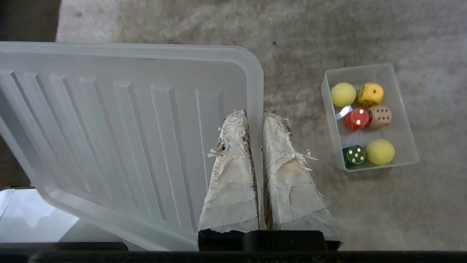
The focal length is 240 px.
Q: Dragging the tennis ball to the left in the image: away from the centre or toward the centre?
A: toward the centre
Q: Would the tennis ball have to move leftward in the picture to reach its centre?
A: yes
